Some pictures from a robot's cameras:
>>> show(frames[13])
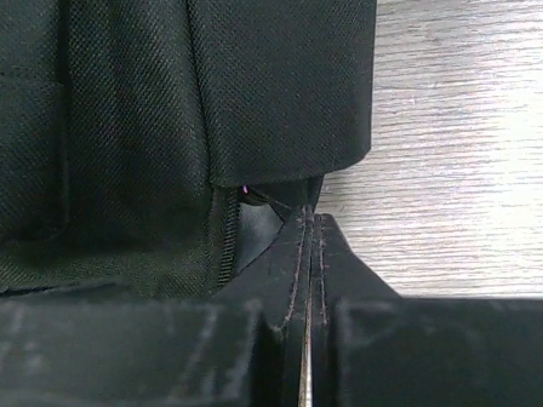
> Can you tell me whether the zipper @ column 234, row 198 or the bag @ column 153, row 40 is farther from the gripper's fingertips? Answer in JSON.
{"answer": "bag"}
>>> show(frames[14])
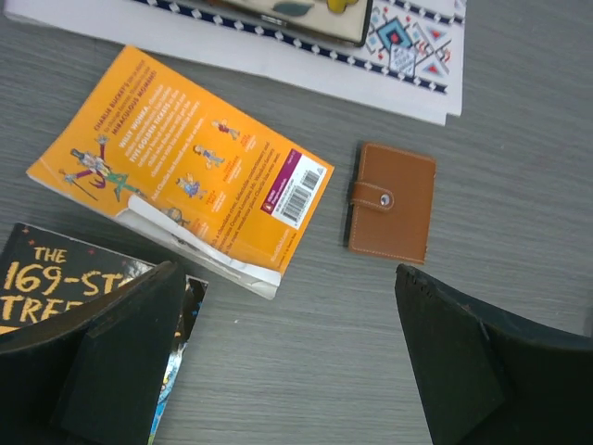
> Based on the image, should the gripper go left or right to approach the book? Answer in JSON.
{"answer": "left"}
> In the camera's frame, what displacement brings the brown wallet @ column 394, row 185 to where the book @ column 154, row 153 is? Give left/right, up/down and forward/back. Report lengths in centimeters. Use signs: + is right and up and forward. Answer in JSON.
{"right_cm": -20, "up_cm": 2, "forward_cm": -6}
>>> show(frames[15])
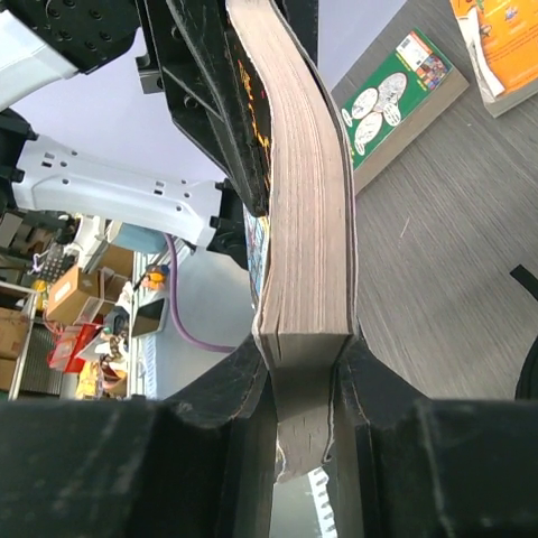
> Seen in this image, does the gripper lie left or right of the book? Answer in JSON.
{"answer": "left"}
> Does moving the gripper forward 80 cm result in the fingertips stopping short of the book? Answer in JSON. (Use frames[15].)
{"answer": false}
